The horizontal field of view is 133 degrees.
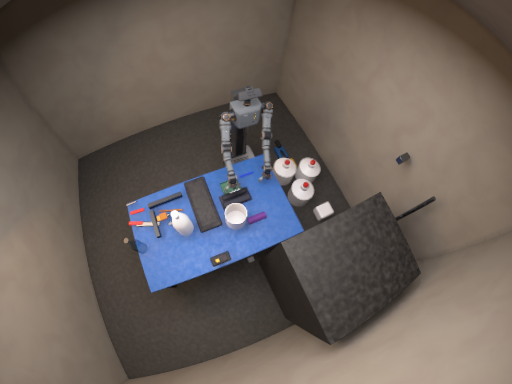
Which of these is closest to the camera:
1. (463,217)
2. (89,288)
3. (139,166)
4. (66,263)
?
(463,217)

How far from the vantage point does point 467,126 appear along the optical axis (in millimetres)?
1091

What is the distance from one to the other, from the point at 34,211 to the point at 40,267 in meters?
0.621

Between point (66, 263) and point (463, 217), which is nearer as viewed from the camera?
point (463, 217)

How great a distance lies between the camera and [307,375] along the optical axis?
105.0 cm

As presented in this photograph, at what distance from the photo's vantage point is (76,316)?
5.196 feet

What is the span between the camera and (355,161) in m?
2.607

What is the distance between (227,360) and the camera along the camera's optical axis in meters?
1.883

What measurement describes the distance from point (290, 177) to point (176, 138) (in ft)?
6.058

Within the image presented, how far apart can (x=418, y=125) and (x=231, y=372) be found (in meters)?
2.802

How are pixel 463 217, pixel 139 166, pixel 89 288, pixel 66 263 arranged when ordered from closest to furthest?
1. pixel 463 217
2. pixel 66 263
3. pixel 89 288
4. pixel 139 166

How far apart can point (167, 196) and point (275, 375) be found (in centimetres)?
182.5

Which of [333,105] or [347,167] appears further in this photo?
[347,167]

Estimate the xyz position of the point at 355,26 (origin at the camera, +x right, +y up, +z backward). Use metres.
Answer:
(1.025, 1.704, -1.664)

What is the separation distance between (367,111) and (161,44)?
2.551m

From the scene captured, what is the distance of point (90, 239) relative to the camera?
2457 millimetres

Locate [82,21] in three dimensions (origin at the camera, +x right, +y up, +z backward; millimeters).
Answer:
(-1829, 1797, -1301)

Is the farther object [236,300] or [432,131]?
[236,300]

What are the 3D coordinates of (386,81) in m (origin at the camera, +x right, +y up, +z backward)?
(1.260, 1.067, -1.688)

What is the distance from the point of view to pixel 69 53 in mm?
1510

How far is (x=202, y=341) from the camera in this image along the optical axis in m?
2.147

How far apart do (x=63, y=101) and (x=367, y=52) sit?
368.1 cm

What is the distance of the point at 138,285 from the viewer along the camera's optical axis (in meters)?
2.325
